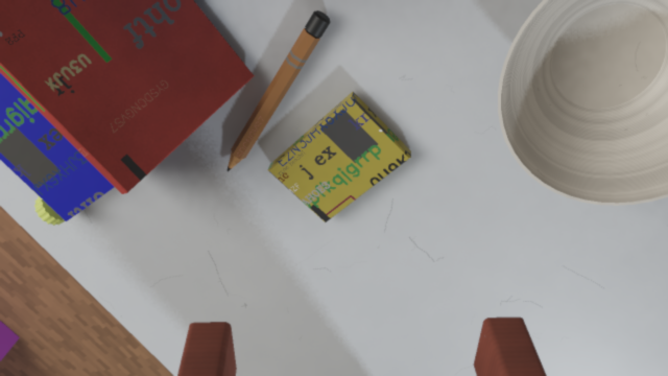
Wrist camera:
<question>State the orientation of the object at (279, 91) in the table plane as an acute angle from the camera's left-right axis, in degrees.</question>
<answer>Approx. 58 deg.</answer>
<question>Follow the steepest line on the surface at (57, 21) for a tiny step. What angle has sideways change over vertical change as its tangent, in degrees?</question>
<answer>Approx. 38 deg.</answer>
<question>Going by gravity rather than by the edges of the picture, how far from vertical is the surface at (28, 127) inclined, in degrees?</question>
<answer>Approx. 90 deg.</answer>
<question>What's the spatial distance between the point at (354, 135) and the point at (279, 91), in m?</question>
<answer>Approx. 0.04 m.</answer>
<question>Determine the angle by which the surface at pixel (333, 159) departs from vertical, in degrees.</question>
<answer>Approx. 90 deg.</answer>
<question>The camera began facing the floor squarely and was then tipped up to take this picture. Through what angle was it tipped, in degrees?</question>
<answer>Approx. 31 deg.</answer>
